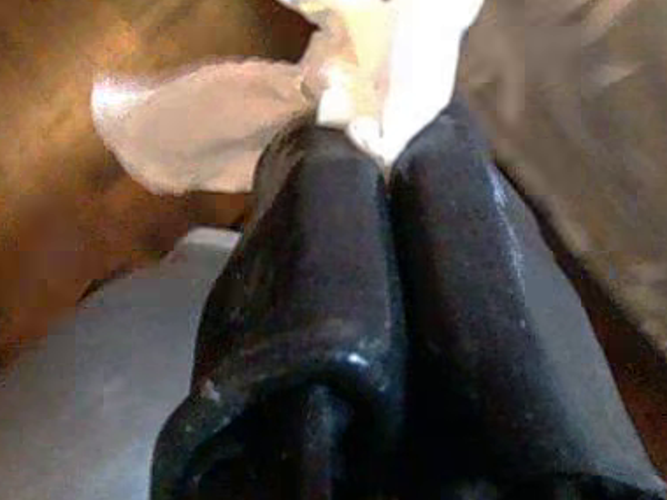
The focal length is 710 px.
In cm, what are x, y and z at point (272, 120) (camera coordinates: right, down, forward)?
(-0.8, -1.6, 9.0)

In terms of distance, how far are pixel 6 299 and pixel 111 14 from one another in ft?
0.909

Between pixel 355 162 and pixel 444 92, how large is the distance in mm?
20

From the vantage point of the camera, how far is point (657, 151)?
29.6 centimetres

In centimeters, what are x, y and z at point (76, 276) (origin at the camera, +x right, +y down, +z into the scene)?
(-23.6, 2.4, 65.9)

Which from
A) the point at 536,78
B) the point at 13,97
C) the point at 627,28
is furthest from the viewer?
the point at 13,97

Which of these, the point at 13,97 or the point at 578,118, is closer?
the point at 578,118

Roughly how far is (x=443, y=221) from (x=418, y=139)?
15 millimetres

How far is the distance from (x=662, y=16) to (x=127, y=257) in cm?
52.3

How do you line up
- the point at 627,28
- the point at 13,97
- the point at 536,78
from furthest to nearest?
the point at 13,97 > the point at 536,78 > the point at 627,28

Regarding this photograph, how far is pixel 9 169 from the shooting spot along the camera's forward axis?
64.5 centimetres

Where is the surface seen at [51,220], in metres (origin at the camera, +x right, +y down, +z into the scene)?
(-0.257, -0.027, 0.652)

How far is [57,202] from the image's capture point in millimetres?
649

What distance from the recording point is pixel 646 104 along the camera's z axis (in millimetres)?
274

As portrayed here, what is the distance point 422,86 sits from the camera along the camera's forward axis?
77 millimetres

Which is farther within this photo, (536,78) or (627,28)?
(536,78)

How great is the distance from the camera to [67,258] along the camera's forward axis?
657mm

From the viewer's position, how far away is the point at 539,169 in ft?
1.310

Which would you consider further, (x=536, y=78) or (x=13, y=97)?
(x=13, y=97)

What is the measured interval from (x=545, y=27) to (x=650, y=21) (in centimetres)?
5.2

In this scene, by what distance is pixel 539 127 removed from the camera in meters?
0.365

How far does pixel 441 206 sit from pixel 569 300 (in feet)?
0.047

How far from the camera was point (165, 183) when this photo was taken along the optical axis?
0.337 ft
